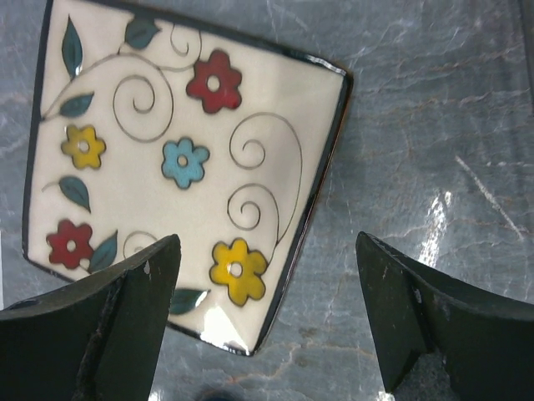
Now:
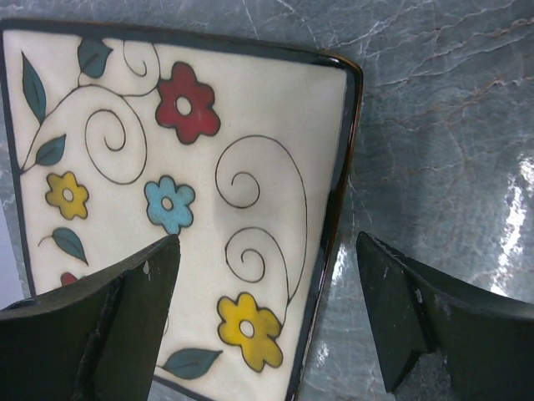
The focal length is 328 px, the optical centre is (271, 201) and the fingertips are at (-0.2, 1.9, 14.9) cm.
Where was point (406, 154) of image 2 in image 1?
[373, 140]
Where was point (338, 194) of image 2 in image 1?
[325, 162]
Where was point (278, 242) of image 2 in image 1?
[274, 197]
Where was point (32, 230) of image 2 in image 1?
[39, 175]
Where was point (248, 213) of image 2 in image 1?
[253, 173]
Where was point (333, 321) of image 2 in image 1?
[305, 265]
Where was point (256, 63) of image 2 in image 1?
[281, 61]
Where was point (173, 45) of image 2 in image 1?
[217, 35]
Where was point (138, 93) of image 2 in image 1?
[175, 67]
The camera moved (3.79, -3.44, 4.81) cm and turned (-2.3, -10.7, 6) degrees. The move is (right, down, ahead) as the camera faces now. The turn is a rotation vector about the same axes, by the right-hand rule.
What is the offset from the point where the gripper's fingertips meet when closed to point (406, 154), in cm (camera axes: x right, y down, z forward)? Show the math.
Match in image 1: (373, 140)
Lens distortion: small
With the camera's turn undone = (373, 140) rotated by (2.3, 10.7, -6) degrees = (438, 106)
Disparity in y = 106 − 154 = -48 px
Pixels from centre = 106 − 201 = -95 px
Depth = (focal length × move down − pixels from centre × move ahead) ÷ disparity = (328 × (-3.44) − (-95) × 4.81) ÷ (-48) = (-1128.32 − (-456.95)) ÷ (-48) = -671.37 ÷ (-48) = 14.0 cm
Right of the camera = (x − centre x) × depth ÷ focal length = (406 − 271) × 14.0 ÷ 328 = 5.8 cm
Down from the camera = (y − centre y) × depth ÷ focal length = (154 − 201) × 14.0 ÷ 328 = -2.0 cm
Offset = (right, down, depth) − fingertips = (5.8, -2.0, 14.0) − (-0.2, 1.9, 14.9) = (6.0, -3.9, -0.9) cm
Between the fingers? no
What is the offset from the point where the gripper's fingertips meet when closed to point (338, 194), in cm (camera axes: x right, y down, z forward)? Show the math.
Match in image 1: (325, 162)
Lens distortion: small
With the camera's turn undone = (325, 162) rotated by (2.3, 10.7, -6) degrees = (386, 137)
Disparity in y = 137 − 194 = -57 px
Pixels from centre = 137 − 201 = -64 px
Depth = (focal length × move down − pixels from centre × move ahead) ÷ disparity = (328 × (-3.44) − (-64) × 4.81) ÷ (-57) = (-1128.32 − (-307.84)) ÷ (-57) = -820.48 ÷ (-57) = 14.4 cm
Right of the camera = (x − centre x) × depth ÷ focal length = (338 − 271) × 14.4 ÷ 328 = 2.9 cm
Down from the camera = (y − centre y) × depth ÷ focal length = (194 − 201) × 14.4 ÷ 328 = -0.3 cm
Offset = (right, down, depth) − fingertips = (2.9, -0.3, 14.4) − (-0.2, 1.9, 14.9) = (3.1, -2.2, -0.5) cm
Between the fingers? maybe
